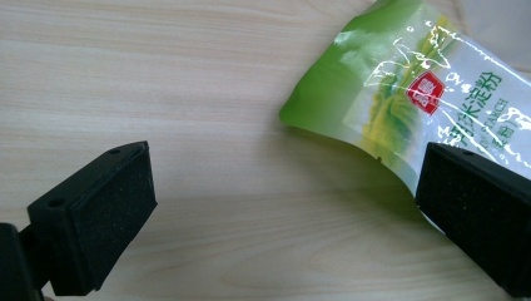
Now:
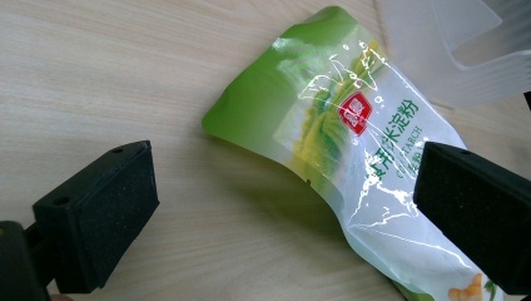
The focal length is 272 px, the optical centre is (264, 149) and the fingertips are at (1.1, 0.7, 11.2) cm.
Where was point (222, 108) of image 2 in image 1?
[294, 103]
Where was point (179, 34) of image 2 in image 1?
[251, 45]
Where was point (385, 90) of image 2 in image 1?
[458, 66]
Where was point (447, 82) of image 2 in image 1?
out of view
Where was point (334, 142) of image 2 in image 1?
[404, 123]
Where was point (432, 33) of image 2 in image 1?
out of view
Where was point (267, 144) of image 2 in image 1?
[337, 129]
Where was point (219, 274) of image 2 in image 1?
[303, 246]
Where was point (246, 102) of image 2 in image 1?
[315, 95]
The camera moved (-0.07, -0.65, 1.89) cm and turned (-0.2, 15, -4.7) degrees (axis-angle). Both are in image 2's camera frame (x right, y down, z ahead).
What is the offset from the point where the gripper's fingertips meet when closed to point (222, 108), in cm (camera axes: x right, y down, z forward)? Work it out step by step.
Match in image 1: (294, 103)
Lens distortion: small
Without the rotation = (294, 103) rotated by (0.2, -15, 4.7) degrees = (226, 102)
Shift in y = 102 - 108 = -6 px, too small to triangulate
Depth by eye ≈ 13.6 cm
Right of the camera = (x - centre x) · depth / focal length = (222 - 264) · 13.6 / 272 = -2.1 cm
Down from the camera = (y - centre y) · depth / focal length = (108 - 149) · 13.6 / 272 = -2.1 cm
From the fingertips = (right, down, depth) - fingertips = (-2.1, -2.1, 13.6) - (1.1, 0.7, 11.2) = (-3.2, -2.8, 2.4) cm
Is that point where the fingertips would close? no
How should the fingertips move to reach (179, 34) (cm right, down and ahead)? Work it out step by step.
Match in image 1: (251, 45)
Lens distortion: small
Without the rotation = (251, 45) rotated by (0.2, -15, 4.7) degrees = (186, 36)
Shift in x = 186 - 179 = 7 px, too small to triangulate
Depth by eye ≈ 14.8 cm
Right of the camera = (x - centre x) · depth / focal length = (179 - 264) · 14.8 / 272 = -4.6 cm
Down from the camera = (y - centre y) · depth / focal length = (34 - 149) · 14.8 / 272 = -6.3 cm
From the fingertips = (right, down, depth) - fingertips = (-4.6, -6.3, 14.8) - (1.1, 0.7, 11.2) = (-5.7, -7.0, 3.6) cm
Is that point where the fingertips would close? no
